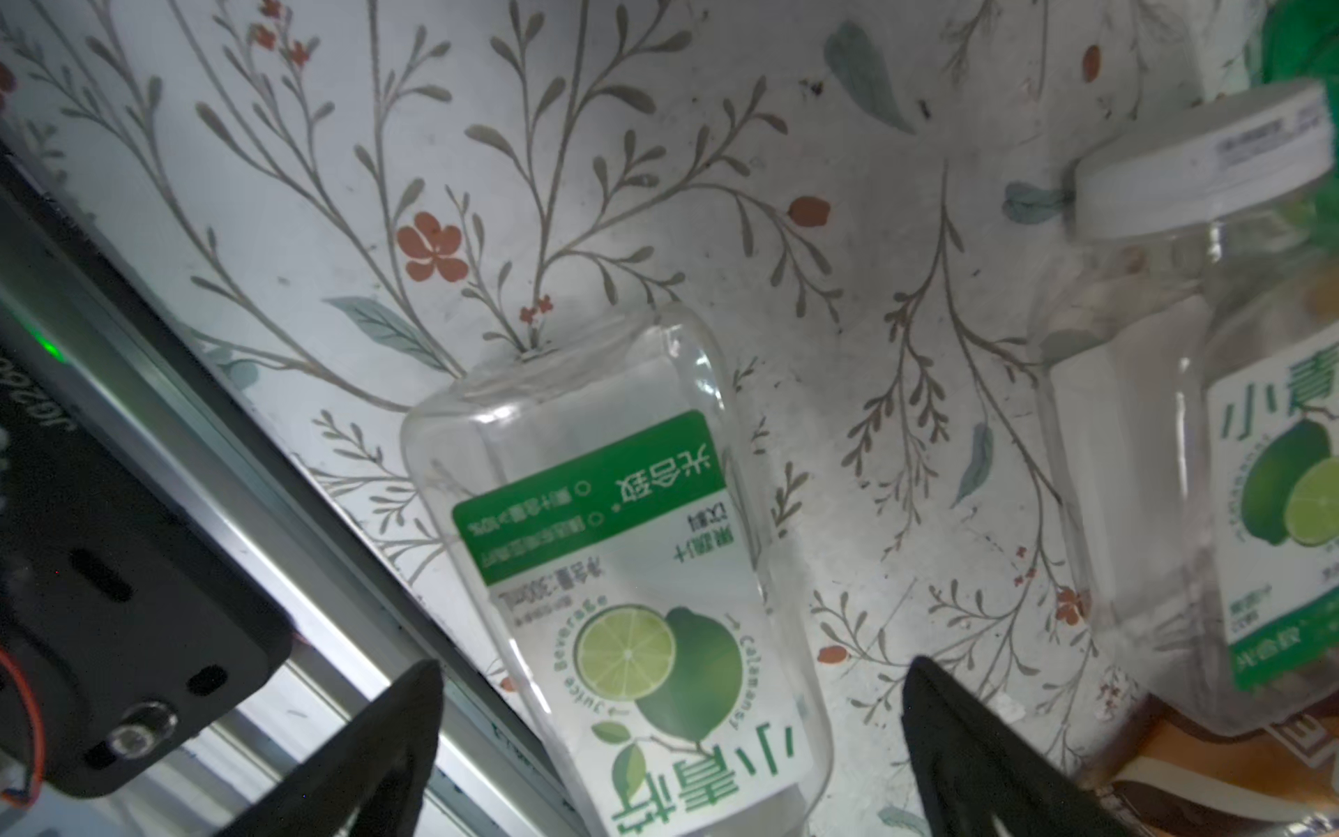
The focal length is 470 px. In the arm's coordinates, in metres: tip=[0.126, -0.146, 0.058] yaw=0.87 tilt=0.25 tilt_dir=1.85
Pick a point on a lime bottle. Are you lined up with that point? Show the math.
Lime bottle: pixel (616, 579)
Going straight down, the gripper lands at: (660, 657)
Error right in the picture ~ -0.009 m
Error up in the picture ~ 0.019 m
Picture right, in the arm's axes = (cos(yaw), sin(yaw)) = (cos(0.87), sin(0.87)) = (0.645, 0.764)
Picture up, in the arm's axes = (-sin(yaw), cos(yaw)) = (-0.764, 0.645)
Move = error right * picture right + error up * picture up = -0.009 * (0.645, 0.764) + 0.019 * (-0.764, 0.645) = (-0.020, 0.005) m
Target = tip + move = (0.126, -0.146) + (-0.020, 0.005) = (0.106, -0.141) m
Distance to move = sqrt((-0.020)**2 + 0.005**2) = 0.021 m
Lined up (within 0.02 m)? 0.021 >= 0.02, so no
